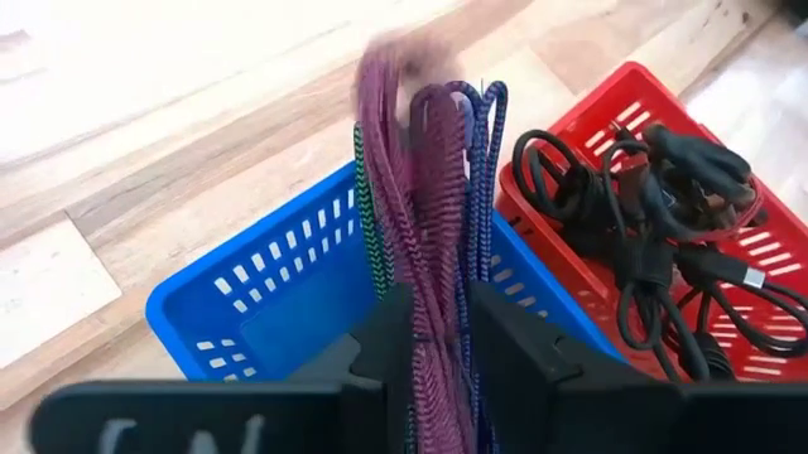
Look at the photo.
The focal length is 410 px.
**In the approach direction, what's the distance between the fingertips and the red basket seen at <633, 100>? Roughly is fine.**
~5 in

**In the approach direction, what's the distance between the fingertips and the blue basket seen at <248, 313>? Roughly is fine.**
~2 in

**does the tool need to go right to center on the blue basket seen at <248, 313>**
No

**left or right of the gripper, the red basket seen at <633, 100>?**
Right

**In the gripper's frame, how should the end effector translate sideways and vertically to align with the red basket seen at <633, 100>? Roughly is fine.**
Right: 4 in / up: 2 in

